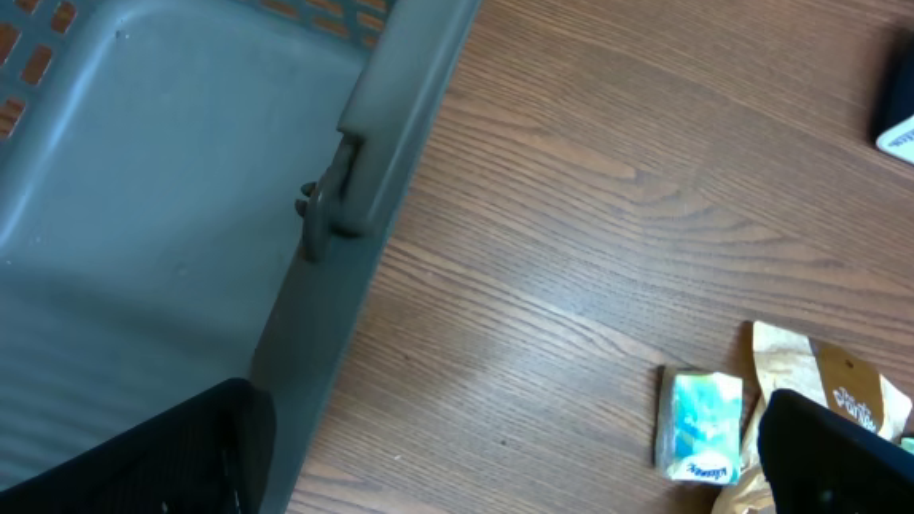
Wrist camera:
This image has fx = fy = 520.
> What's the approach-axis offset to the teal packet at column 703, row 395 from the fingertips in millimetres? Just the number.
198
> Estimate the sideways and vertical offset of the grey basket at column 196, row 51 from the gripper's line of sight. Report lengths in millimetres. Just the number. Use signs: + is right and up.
(-214, +27)
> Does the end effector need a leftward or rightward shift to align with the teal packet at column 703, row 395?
right
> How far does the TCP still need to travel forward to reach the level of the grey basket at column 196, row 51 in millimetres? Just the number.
294
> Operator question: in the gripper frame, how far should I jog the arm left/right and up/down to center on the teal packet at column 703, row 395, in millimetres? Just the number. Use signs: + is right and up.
(+132, -187)
